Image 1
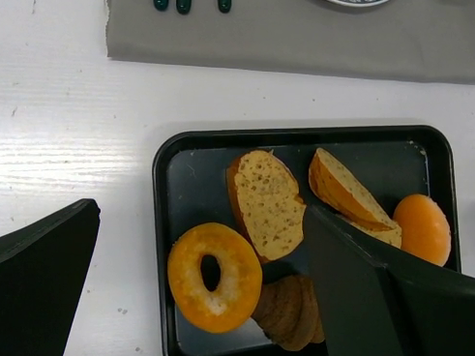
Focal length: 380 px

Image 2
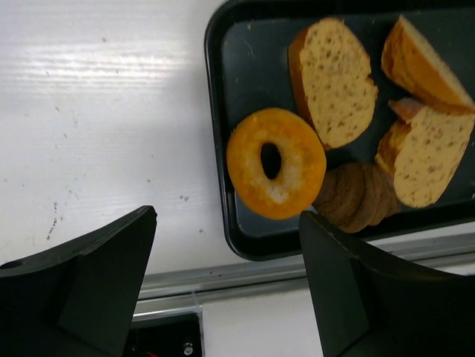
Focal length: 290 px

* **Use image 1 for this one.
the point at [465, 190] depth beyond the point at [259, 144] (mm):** 83
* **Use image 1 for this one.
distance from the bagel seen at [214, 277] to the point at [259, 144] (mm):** 144
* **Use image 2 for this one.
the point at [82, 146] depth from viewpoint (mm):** 257
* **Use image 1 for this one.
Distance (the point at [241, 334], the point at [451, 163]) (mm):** 306
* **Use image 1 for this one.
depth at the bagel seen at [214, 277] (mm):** 384
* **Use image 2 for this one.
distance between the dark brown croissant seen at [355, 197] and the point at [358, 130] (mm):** 63
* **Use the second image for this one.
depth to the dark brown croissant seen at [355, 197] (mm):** 271
